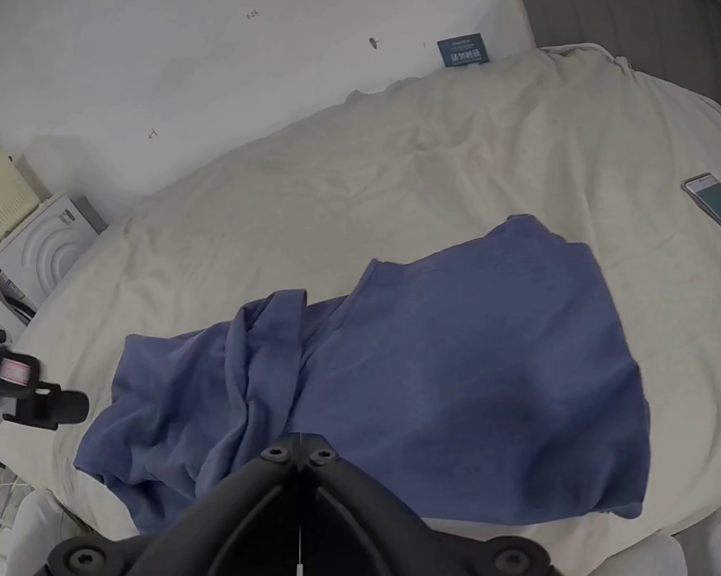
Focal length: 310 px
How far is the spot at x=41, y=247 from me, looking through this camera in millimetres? 838
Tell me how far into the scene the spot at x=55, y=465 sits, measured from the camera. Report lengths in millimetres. 212
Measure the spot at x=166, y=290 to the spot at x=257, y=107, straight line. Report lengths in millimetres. 951
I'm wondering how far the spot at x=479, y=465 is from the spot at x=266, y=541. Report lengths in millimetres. 92
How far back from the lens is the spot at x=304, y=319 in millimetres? 201
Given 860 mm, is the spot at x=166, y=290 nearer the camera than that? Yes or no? Yes.
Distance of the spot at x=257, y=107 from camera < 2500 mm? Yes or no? Yes.
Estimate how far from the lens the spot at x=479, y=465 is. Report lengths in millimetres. 112
